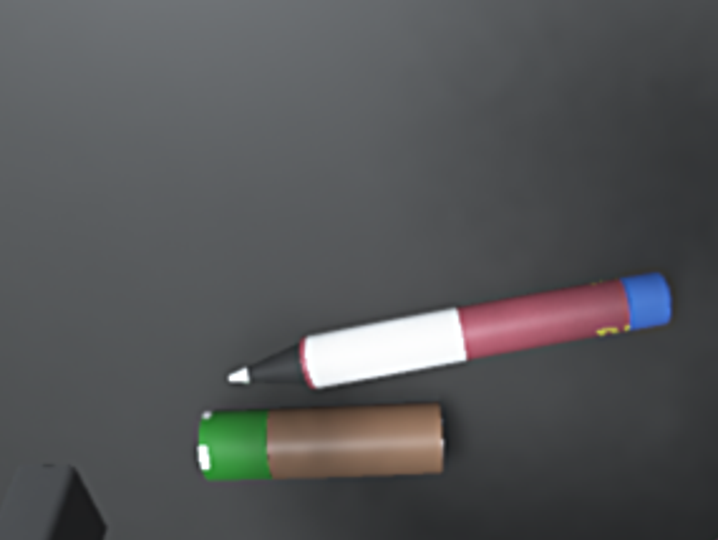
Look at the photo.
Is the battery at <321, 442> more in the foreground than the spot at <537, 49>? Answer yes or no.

no

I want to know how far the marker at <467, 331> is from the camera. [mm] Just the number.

188

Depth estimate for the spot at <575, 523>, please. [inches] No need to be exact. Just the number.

9

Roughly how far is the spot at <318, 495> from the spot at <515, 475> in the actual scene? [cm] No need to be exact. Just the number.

7

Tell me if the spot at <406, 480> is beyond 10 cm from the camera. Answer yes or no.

yes

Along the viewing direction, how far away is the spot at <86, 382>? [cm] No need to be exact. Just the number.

21

